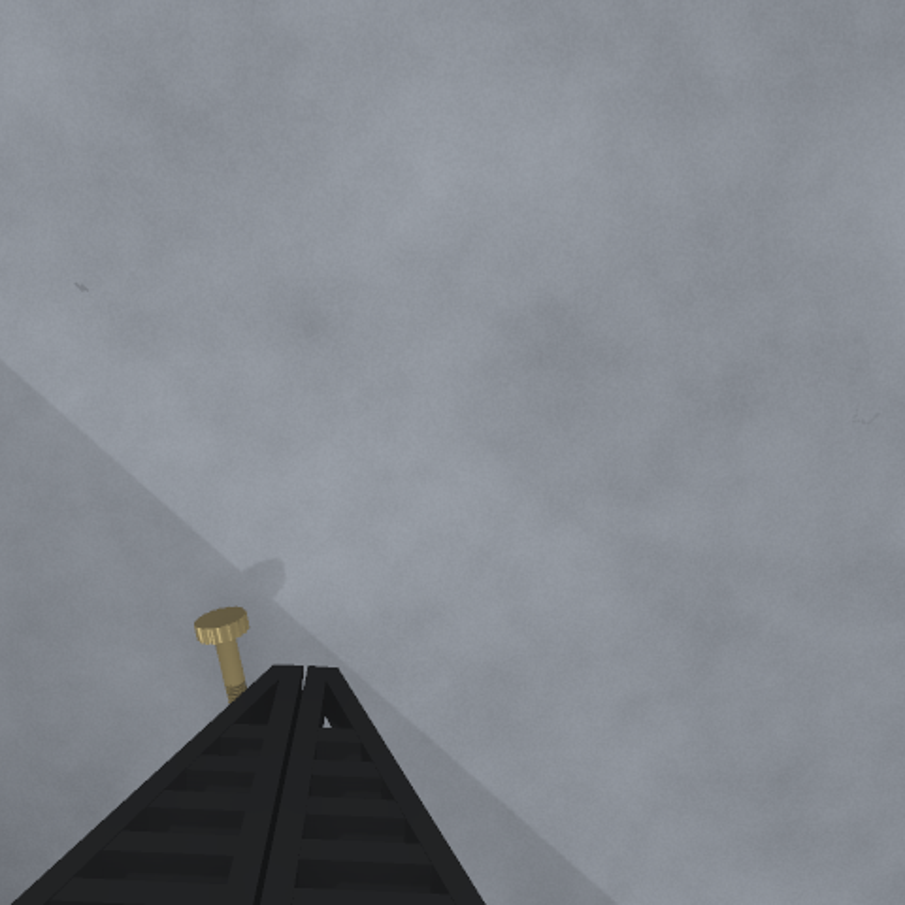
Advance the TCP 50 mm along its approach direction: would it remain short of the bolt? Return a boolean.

True

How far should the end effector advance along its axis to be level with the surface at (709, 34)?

117 mm

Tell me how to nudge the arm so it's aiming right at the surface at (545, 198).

Right 50 mm, up 67 mm

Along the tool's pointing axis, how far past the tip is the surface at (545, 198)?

116 mm

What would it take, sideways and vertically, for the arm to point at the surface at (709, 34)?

Right 87 mm, up 104 mm

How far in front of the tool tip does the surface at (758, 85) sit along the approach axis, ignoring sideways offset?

116 mm

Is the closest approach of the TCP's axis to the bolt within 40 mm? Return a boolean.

False

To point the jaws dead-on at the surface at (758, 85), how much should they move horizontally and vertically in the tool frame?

Right 99 mm, up 93 mm

